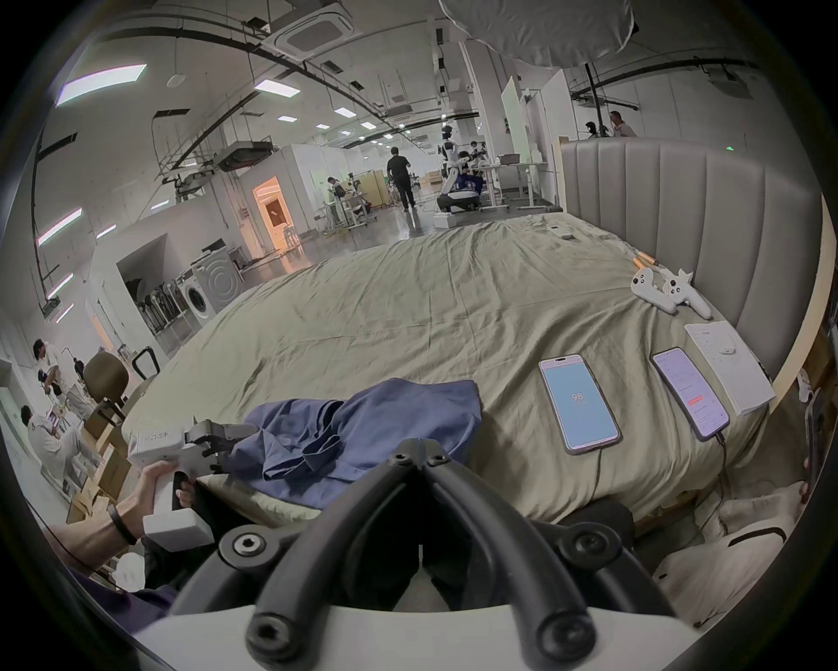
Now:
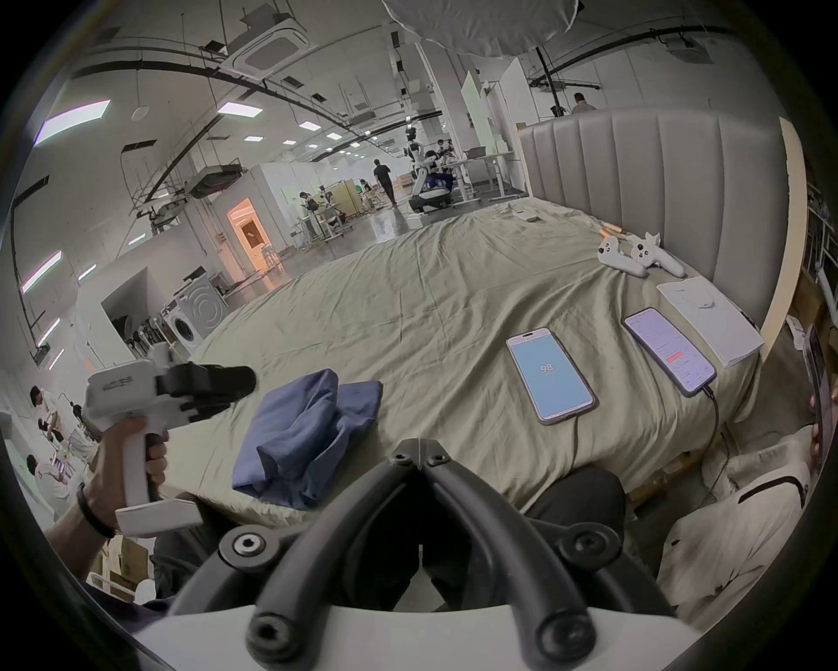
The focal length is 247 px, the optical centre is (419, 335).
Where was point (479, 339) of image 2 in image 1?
[512, 356]
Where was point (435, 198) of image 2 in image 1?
[463, 200]
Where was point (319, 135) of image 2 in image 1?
[353, 122]
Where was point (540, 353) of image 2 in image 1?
[572, 380]
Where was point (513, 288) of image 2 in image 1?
[547, 308]
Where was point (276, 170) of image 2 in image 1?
[306, 152]
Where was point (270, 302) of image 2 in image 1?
[289, 285]
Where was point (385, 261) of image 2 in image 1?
[414, 258]
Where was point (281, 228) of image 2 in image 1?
[305, 210]
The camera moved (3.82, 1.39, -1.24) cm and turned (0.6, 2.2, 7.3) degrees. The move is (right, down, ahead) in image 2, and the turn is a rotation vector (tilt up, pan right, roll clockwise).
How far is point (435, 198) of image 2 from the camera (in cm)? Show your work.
Match in image 1: (463, 200)
Lens distortion: too large to triangulate
Depth by eye ≈ 372.7 cm
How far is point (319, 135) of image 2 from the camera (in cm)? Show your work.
Match in image 1: (353, 122)
Lens distortion: too large to triangulate
Depth by eye ≈ 555.5 cm
